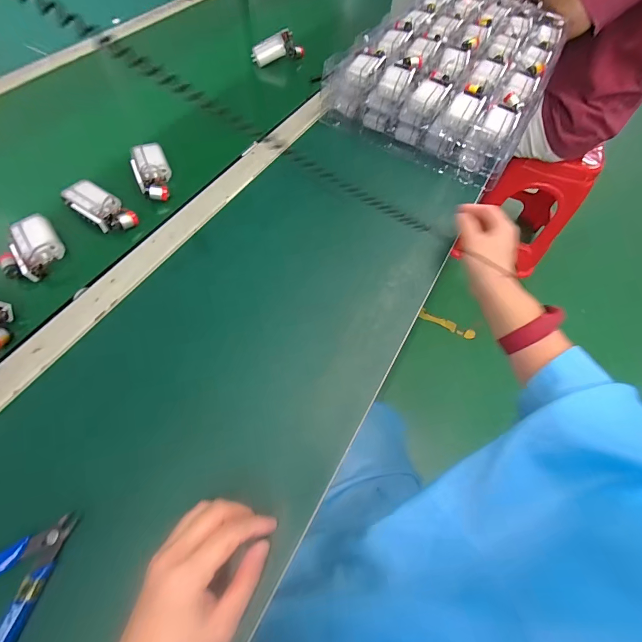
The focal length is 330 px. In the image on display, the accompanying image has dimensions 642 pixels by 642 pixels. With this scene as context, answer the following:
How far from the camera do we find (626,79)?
0.810 metres

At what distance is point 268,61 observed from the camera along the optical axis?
2.046 ft

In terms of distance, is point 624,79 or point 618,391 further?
point 624,79

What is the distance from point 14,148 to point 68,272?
1.254 feet

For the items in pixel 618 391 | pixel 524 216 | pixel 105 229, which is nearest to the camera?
pixel 618 391

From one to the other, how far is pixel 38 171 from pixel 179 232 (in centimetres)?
43.9

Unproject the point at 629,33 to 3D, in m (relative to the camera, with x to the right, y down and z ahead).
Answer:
(0.700, -0.653, 0.746)

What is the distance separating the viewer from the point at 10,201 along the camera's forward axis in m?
0.583

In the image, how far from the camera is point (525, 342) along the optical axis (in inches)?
13.68

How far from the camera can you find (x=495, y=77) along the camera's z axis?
19.94 inches

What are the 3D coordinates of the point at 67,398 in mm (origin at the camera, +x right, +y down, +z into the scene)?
(-239, 73, 309)

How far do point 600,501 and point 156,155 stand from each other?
2.020 feet

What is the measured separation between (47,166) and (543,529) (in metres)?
0.918

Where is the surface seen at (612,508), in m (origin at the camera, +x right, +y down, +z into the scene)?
(0.212, 0.136, 0.239)

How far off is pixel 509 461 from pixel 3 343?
19.95 inches

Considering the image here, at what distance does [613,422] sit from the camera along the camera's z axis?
282 millimetres

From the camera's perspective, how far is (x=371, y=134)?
0.550m

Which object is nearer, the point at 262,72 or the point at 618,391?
the point at 618,391

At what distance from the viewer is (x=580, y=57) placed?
2.651 feet

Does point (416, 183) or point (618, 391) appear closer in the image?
point (618, 391)

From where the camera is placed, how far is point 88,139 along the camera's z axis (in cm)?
68.5

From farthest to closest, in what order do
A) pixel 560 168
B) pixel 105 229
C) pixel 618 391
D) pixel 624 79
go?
pixel 560 168 > pixel 624 79 > pixel 105 229 > pixel 618 391

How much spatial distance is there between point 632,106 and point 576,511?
1123 mm
